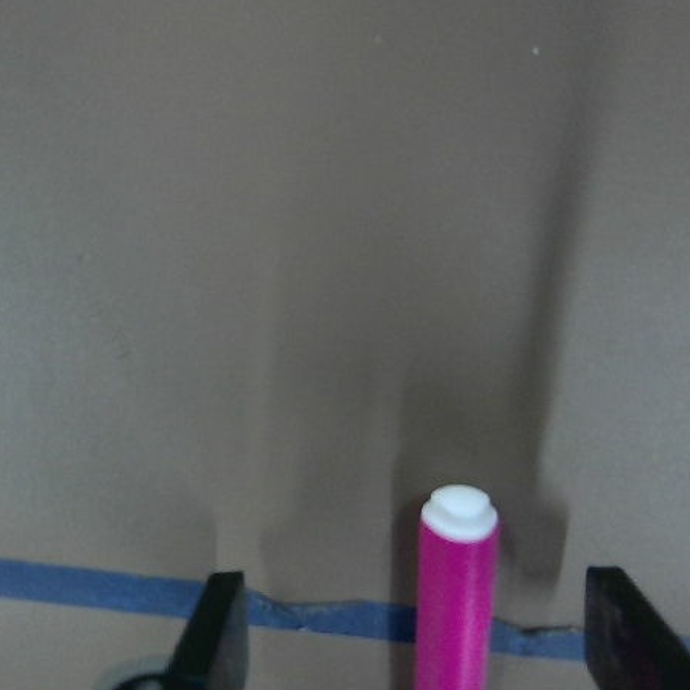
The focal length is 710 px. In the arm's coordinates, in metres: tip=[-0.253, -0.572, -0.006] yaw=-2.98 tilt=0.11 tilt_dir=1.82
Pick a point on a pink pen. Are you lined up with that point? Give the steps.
Pink pen: pixel (457, 526)
Spot straight below the gripper: (412, 598)
Error right in the picture ≈ 0.008 m
Error up in the picture ≈ 0.024 m
Picture right, in the arm's axes = (cos(yaw), sin(yaw)) = (cos(-2.98), sin(-2.98)) = (-0.987, -0.161)
Picture up, in the arm's axes = (-sin(yaw), cos(yaw)) = (0.161, -0.987)
Move = error right · picture right + error up · picture up = 0.008 · (-0.987, -0.161) + 0.024 · (0.161, -0.987) = (-0.004, -0.025) m
New position = tip + move = (-0.253, -0.572) + (-0.004, -0.025) = (-0.257, -0.597) m
Length of the move = √((-0.004)² + (-0.025)²) = 0.025 m
Lined up (within 0.02 m)? 0.025 ≥ 0.02, so no
